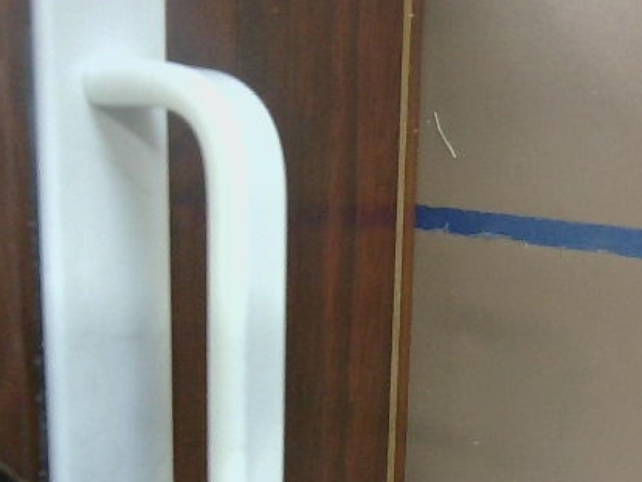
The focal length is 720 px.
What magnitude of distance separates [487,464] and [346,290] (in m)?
0.097

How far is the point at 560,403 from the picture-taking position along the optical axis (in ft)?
0.835

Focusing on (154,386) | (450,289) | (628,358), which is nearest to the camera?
(154,386)

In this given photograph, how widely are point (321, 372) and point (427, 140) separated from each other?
0.102 meters

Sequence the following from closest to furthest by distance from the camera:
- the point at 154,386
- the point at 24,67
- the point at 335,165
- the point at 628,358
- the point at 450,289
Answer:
the point at 24,67
the point at 154,386
the point at 335,165
the point at 628,358
the point at 450,289

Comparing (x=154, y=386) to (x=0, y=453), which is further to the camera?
(x=154, y=386)

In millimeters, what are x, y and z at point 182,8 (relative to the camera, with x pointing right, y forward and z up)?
(-28, 152, 48)

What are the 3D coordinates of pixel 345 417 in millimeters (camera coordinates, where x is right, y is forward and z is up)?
(8, 239, -59)

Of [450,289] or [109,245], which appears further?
[450,289]

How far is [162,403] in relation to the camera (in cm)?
14.8

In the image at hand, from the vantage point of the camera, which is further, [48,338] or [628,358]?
[628,358]

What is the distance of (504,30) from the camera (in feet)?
0.832

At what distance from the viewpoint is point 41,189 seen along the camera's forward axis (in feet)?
0.402

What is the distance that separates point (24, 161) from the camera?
120 millimetres

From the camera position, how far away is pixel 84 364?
130 millimetres

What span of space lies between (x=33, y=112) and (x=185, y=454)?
0.078m

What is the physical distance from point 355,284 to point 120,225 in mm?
116

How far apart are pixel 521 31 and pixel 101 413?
192 millimetres

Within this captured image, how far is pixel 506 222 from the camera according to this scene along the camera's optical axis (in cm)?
25.9

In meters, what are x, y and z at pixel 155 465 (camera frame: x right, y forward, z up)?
(-0.034, 0.148, -0.046)

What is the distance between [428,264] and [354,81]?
0.274 ft

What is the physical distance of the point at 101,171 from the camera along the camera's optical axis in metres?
0.130

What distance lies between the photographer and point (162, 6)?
0.141m
